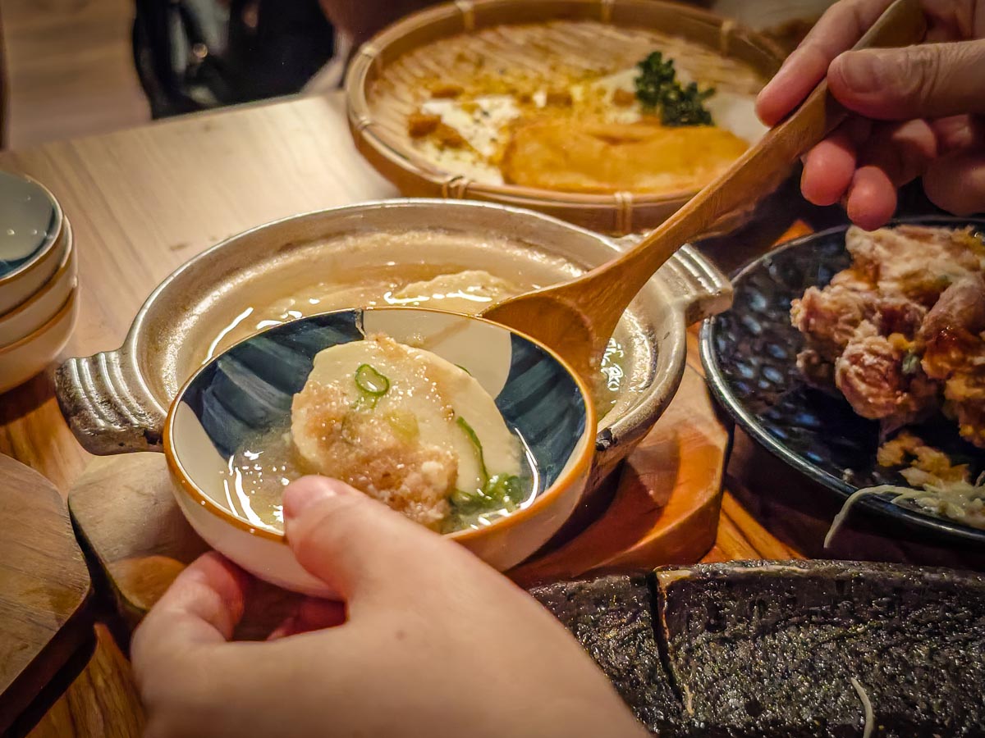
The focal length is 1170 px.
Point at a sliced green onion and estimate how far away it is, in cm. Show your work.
Position in the image: (474, 446)
Edges: (460, 415), (487, 483)
Size in pixels = √((487 − 460)² + (483 − 415)²) = 73 px
Actual size ≈ 2.1 cm
Distance from the camera = focal length × actual size ÷ size in pixels = 1170 × 2.1 ÷ 73 = 33.7 cm
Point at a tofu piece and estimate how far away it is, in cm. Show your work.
Position in the image: (399, 427)
Edges: (300, 392), (519, 471)
Size in pixels = √((519 − 300)² + (471 − 392)²) = 233 px
Actual size ≈ 6.5 cm
Distance from the camera = focal length × actual size ÷ size in pixels = 1170 × 6.5 ÷ 233 = 32.6 cm
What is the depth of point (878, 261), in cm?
44.5
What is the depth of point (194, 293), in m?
0.416
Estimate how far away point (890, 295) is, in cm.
43.1
